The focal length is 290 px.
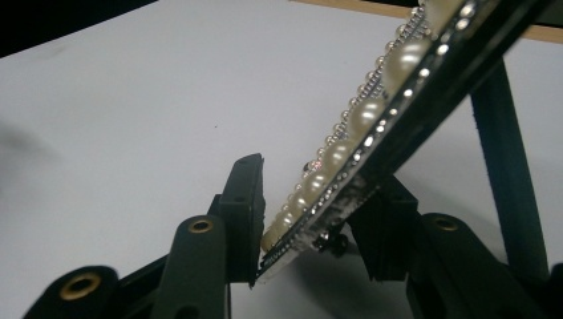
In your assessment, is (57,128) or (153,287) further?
(57,128)

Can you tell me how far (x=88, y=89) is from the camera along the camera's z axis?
27.8 centimetres

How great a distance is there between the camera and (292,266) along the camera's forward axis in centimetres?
14.2

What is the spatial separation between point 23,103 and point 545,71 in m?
0.47

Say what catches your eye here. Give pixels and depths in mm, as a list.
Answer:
- dark strut (509, 165): 71 mm

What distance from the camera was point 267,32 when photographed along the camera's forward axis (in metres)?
0.34

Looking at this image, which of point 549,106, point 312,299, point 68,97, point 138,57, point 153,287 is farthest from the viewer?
point 138,57

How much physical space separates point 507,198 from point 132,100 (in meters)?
0.28

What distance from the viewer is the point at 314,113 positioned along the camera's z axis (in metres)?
0.23

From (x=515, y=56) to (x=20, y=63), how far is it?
51.8 cm

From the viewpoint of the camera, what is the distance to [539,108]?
0.698 ft

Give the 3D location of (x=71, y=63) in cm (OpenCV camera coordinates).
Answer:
(-23.4, -10.7, 31.9)

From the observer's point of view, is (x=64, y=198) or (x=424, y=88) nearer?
(x=424, y=88)

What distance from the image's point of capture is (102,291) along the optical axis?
0.05 metres

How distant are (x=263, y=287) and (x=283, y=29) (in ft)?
1.00

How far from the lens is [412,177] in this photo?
176 millimetres

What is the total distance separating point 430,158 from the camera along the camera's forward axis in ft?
0.61

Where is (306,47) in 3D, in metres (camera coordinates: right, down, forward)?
(0.027, -0.121, 0.311)
